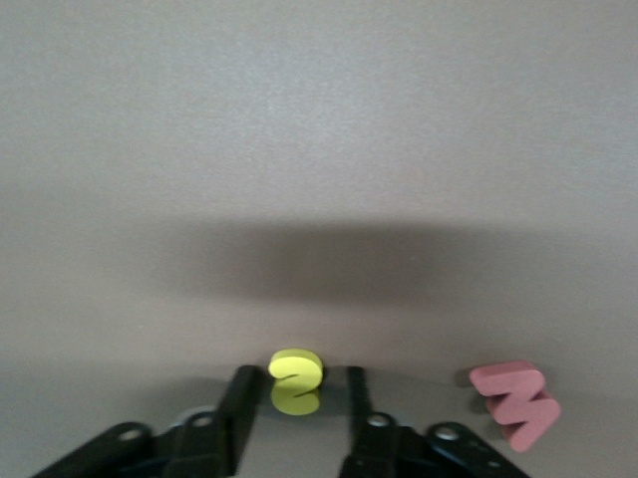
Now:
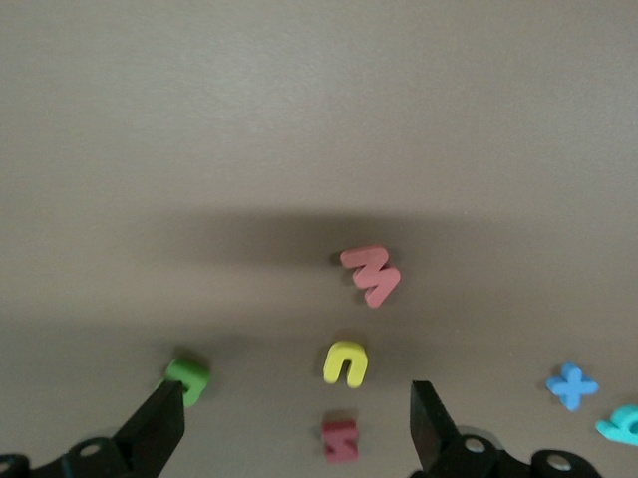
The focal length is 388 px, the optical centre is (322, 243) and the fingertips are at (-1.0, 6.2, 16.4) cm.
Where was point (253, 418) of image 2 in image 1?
out of view
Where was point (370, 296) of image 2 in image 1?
[517, 438]
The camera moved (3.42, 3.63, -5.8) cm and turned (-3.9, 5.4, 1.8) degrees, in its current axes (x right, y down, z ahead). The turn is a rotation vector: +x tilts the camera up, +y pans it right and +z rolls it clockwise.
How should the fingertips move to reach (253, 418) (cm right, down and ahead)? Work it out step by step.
In image 1: out of view, so can't triangulate
Depth ≈ 23.6 cm
Right of the camera ≈ -4.2 cm
Down from the camera ≈ 10.8 cm
From the fingertips = (right, down, depth) - fingertips = (-4.2, 10.8, 23.6) - (-1.0, 6.2, 16.4) = (-3.2, 4.6, 7.2) cm
Would closing now pinch that exact spot? no
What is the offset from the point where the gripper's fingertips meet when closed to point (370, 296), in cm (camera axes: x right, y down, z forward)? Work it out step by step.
In image 1: (517, 438)
Lens distortion: small
With the camera's turn undone = (517, 438) rotated by (3.9, -5.4, -1.8) degrees = (473, 394)
Parallax in x = 473 - 370 = 103 px
Pixels from centre = 473 - 322 = 151 px
Depth = (focal length · move right - pixels from centre · move ahead) / parallax = (388 · 3.42 - 151 · (-5.8)) / 103 = (1326.96 - (-875.8)) / 103 = 2202.76 / 103 = 21.4 cm
Right of the camera = (x - centre x) · depth / focal length = (370 - 322) · 21.4 / 388 = 2.6 cm
Down from the camera = (y - centre y) · depth / focal length = (296 - 243) · 21.4 / 388 = 2.9 cm
From the fingertips = (right, down, depth) - fingertips = (2.6, 2.9, 21.4) - (-1.0, 6.2, 16.4) = (3.6, -3.3, 5.0) cm
Would closing now pinch that exact spot? no
